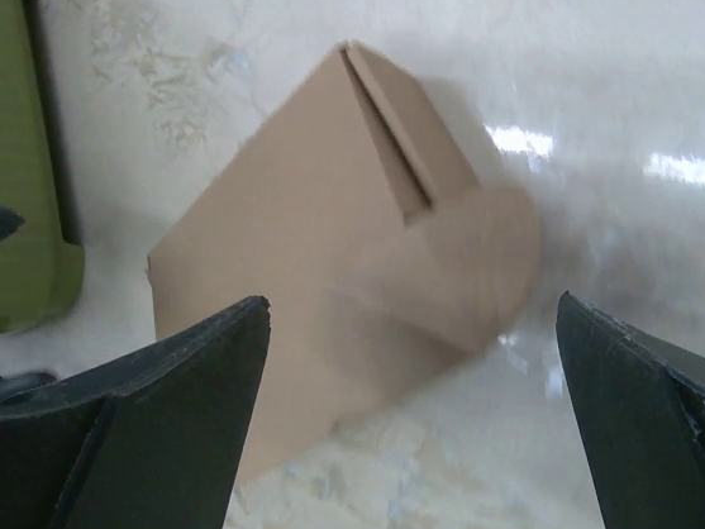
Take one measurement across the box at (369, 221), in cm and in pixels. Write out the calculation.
Actual size ≈ 14.5 cm
Opposite edges: (203, 318), (467, 165)
Size in pixels = √((467 − 203)² + (318 − 165)²) = 305 px
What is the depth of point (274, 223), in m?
0.214
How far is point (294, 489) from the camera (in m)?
0.301
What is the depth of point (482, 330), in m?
0.157
